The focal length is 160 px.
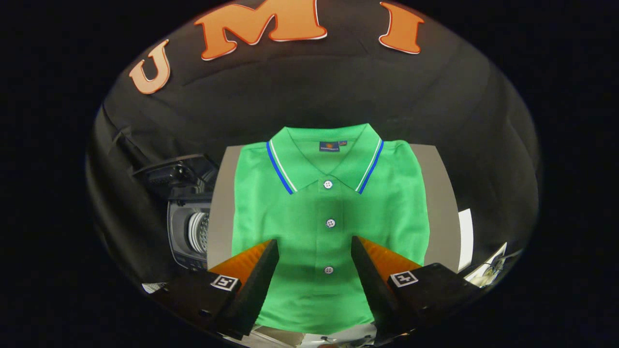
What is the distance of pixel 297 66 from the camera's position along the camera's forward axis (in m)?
0.341

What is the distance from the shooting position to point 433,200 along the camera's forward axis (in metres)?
0.226

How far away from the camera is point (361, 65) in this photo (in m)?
0.330

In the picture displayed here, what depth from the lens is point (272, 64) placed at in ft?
1.071

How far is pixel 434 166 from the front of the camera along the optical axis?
0.261 m

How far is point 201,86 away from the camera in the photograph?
342 millimetres

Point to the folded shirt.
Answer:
[328,226]

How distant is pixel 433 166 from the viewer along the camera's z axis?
26.2cm
